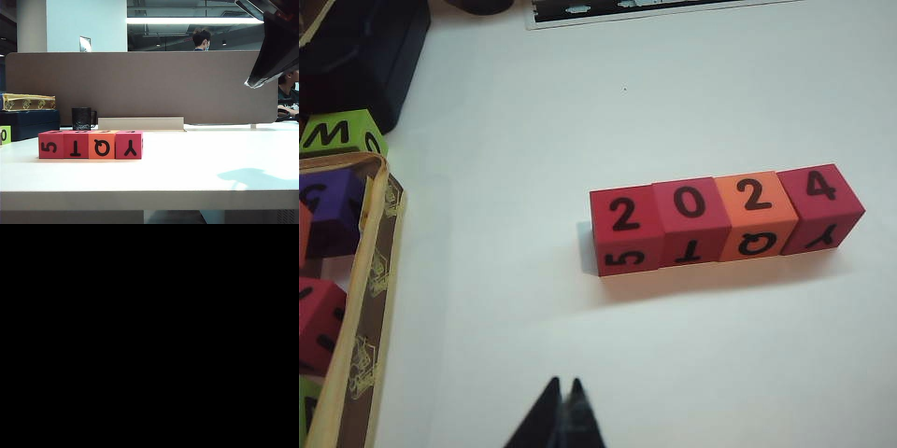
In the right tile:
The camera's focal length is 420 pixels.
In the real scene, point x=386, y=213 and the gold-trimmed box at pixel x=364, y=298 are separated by 8.3 cm, point to point.
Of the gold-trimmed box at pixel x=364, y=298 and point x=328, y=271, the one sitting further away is point x=328, y=271.
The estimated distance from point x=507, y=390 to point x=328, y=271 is 18.7 cm.
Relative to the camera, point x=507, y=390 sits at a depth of 29.5 cm.
